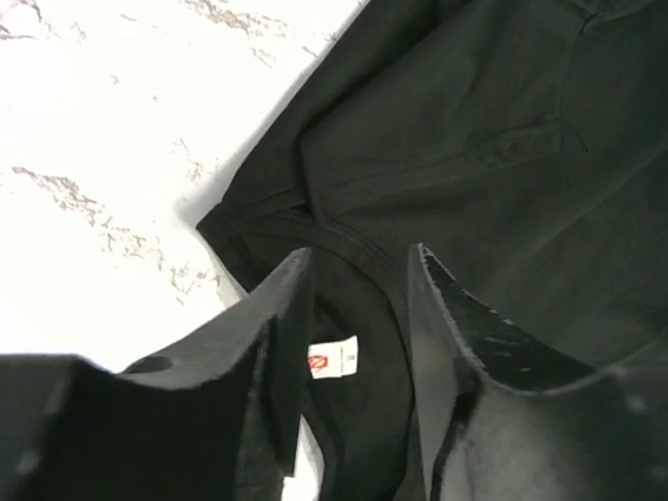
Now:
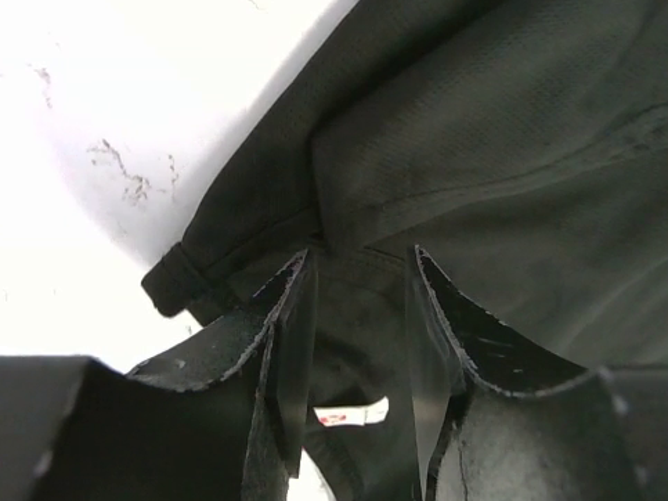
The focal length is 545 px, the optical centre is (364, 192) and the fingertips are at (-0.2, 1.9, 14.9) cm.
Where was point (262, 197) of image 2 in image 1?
[269, 177]
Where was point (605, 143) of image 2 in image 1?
[479, 151]
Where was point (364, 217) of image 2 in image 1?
[334, 195]
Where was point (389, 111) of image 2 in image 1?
[342, 121]
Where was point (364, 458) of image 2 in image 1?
[344, 414]
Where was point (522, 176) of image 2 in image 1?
[428, 167]
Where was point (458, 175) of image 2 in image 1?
[387, 164]
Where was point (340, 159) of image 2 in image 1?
[317, 153]
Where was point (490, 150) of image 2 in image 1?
[405, 147]
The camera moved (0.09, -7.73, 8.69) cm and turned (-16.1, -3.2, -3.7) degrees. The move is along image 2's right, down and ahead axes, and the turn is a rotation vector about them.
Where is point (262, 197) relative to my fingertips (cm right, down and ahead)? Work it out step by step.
Same point in image 1: (269, 177)
Lens distortion: small
Corrected for the turn = (269, 177) rotated by (16.1, 3.2, 3.7) degrees = (303, 14)
Parallax in y = 14 − 197 = -183 px
Pixels from centre = 14 − 192 = -178 px
Depth = (focal length × move down − pixels from centre × move ahead) ÷ parallax = (545 × (-7.73) − (-178) × 8.69) ÷ (-183) = (-4212.85 − (-1546.82)) ÷ (-183) = -2666.03 ÷ (-183) = 14.6 cm
Right of the camera = (x − centre x) × depth ÷ focal length = (262 − 364) × 14.6 ÷ 545 = -2.7 cm
Down from the camera = (y − centre y) × depth ÷ focal length = (197 − 192) × 14.6 ÷ 545 = 0.1 cm
From the fingertips = (right, down, depth) − fingertips = (-2.7, 0.1, 14.6) − (-0.2, 1.9, 14.9) = (-2.5, -1.8, -0.3) cm
Would closing now pinch that exact spot? maybe
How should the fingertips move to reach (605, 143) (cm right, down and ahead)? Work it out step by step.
Same point in image 1: (479, 151)
Lens distortion: small
Corrected for the turn = (479, 151) rotated by (16.1, 3.2, 3.7) degrees = (527, -3)
Parallax in y = -3 − 143 = -146 px
Pixels from centre = -3 − 192 = -195 px
Depth = (focal length × move down − pixels from centre × move ahead) ÷ parallax = (545 × (-7.73) − (-195) × 8.69) ÷ (-146) = (-4212.85 − (-1694.55)) ÷ (-146) = -2518.3 ÷ (-146) = 17.2 cm
Right of the camera = (x − centre x) × depth ÷ focal length = (605 − 364) × 17.2 ÷ 545 = 7.6 cm
Down from the camera = (y − centre y) × depth ÷ focal length = (143 − 192) × 17.2 ÷ 545 = -1.5 cm
From the fingertips = (right, down, depth) − fingertips = (7.6, -1.5, 17.2) − (-0.2, 1.9, 14.9) = (7.8, -3.4, 2.3) cm
Would closing now pinch that exact spot? no
